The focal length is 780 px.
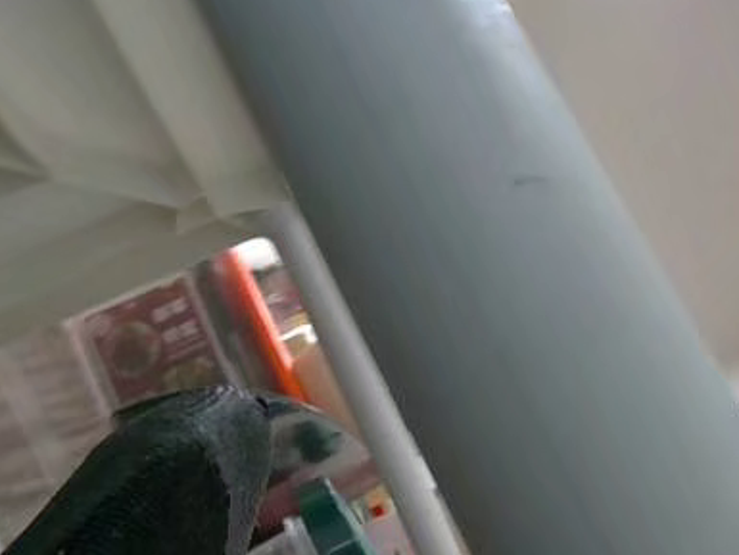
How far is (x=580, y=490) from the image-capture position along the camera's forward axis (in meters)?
0.062

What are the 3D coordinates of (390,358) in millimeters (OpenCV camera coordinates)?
(2, 7, 69)

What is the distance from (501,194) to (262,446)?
2.00 inches

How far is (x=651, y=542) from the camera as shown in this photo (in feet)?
0.200

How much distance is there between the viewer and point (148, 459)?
0.076 meters

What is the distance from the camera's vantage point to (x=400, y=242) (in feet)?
0.215

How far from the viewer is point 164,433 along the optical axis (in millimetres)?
80

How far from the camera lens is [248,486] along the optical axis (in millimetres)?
93

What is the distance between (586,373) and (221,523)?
0.146 feet

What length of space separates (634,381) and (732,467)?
1.2cm

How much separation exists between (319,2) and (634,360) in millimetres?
41

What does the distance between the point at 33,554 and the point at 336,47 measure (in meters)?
0.050

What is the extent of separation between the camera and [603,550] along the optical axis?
0.200ft

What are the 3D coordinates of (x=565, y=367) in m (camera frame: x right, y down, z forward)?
(0.016, 0.007, 0.063)

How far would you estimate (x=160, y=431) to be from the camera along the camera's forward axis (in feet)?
0.265

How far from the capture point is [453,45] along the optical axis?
66 millimetres

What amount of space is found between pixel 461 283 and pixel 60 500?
0.043 metres

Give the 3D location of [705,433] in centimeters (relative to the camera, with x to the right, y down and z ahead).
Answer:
(2.9, 1.4, 6.5)
